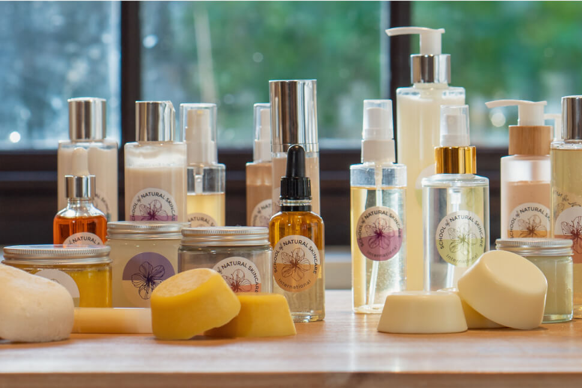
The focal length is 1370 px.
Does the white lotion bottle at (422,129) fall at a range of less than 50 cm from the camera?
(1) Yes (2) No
2
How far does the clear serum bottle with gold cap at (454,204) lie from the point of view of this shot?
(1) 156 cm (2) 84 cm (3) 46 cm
2
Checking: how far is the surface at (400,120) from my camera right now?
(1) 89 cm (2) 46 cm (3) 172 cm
1
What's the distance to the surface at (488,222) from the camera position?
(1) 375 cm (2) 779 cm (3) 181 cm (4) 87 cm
4
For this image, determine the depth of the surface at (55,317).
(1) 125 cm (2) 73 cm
2
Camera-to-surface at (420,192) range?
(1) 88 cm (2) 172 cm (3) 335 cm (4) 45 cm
1
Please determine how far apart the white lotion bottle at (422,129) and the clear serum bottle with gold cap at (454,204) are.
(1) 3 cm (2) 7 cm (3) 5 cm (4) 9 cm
2
